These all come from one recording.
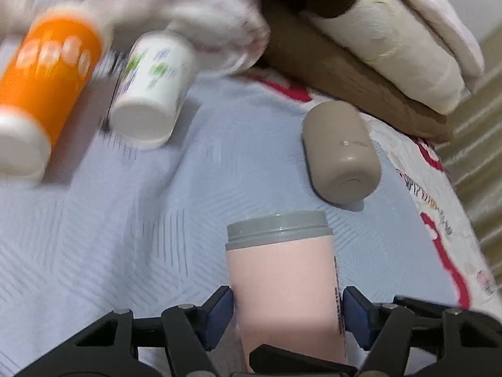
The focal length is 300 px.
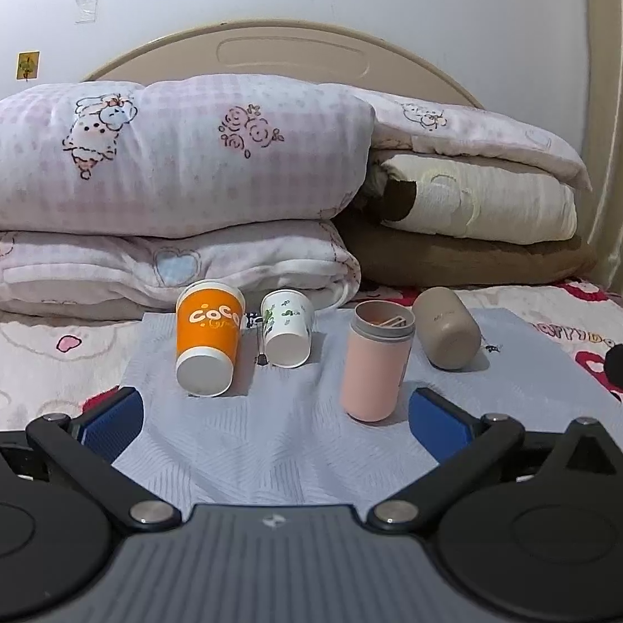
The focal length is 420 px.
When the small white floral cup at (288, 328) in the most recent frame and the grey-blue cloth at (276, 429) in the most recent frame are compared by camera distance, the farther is the small white floral cup.
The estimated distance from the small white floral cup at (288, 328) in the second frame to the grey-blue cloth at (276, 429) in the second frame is 0.12 metres.
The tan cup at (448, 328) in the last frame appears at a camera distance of 0.46 metres.
